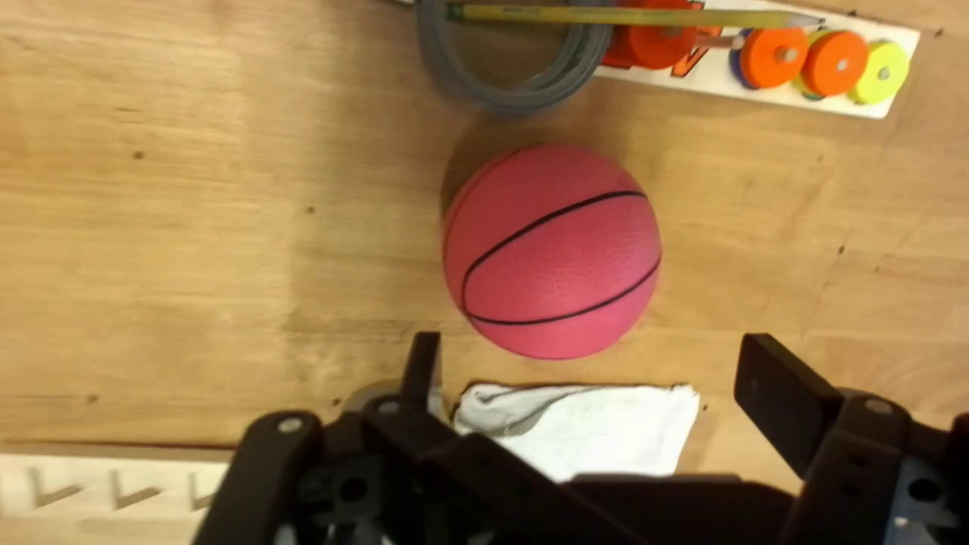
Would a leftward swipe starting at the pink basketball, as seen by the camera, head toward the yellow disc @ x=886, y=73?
no
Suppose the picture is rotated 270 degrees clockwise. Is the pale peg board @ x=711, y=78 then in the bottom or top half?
top
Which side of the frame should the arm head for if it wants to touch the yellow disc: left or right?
right
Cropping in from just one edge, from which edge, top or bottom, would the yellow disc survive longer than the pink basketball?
bottom
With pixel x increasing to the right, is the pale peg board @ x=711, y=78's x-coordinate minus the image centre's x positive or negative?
positive
